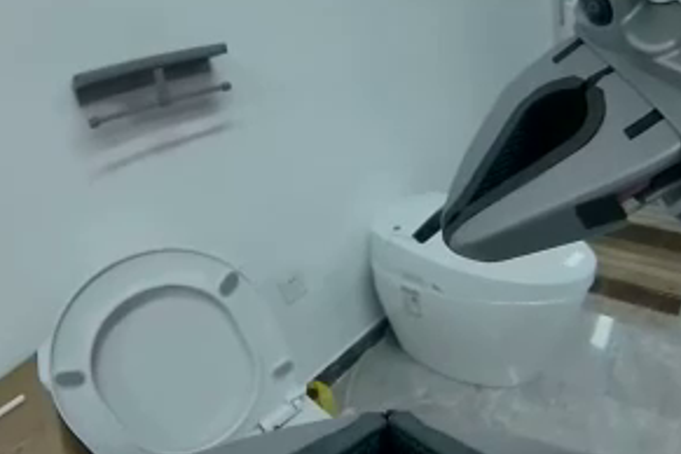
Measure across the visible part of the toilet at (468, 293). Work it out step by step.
Real span ≈ 64.4 cm
Edges: (371, 259), (574, 330)
Span in pixels = √((574 − 371)² + (330 − 259)²) = 215 px
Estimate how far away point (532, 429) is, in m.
0.942
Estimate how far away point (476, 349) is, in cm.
101.2
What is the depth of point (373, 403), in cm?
112.2
